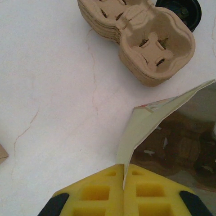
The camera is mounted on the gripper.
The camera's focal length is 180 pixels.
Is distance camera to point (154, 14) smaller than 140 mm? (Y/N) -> N
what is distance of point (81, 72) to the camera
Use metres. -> 0.348 m
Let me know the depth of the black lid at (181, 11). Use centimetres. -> 33.6 cm
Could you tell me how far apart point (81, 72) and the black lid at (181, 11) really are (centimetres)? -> 23.1 cm
